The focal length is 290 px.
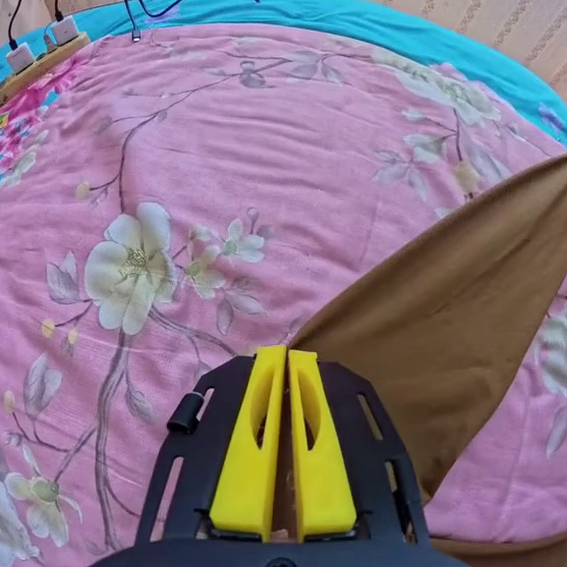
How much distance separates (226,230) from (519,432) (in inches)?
11.73

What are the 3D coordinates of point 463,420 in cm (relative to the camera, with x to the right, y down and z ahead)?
(14.1, 10.0, 17.7)

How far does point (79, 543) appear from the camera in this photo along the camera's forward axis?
0.125 meters

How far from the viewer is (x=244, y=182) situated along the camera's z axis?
23.4cm

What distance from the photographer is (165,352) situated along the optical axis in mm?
181

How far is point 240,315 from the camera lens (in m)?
0.198

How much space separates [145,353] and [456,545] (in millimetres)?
280

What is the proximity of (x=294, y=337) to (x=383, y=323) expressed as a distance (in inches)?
2.61

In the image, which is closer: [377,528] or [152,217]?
[377,528]

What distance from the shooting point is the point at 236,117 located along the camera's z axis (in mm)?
260

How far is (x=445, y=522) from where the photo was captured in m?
0.144

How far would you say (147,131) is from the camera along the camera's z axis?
0.240m

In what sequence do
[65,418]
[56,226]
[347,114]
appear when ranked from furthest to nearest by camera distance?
[347,114] → [56,226] → [65,418]

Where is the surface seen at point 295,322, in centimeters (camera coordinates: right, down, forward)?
(0.9, 2.7, 20.0)

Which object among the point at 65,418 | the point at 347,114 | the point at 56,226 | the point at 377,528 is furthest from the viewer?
the point at 347,114

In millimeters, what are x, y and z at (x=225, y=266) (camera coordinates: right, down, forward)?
(-42, -13, 208)

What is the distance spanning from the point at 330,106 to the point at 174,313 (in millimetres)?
254

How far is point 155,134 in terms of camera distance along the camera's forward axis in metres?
0.240

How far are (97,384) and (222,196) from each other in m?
0.169

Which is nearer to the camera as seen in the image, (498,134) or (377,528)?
(377,528)

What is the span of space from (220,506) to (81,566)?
228 millimetres

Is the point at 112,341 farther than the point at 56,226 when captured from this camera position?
No

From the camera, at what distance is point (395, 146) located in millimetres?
262
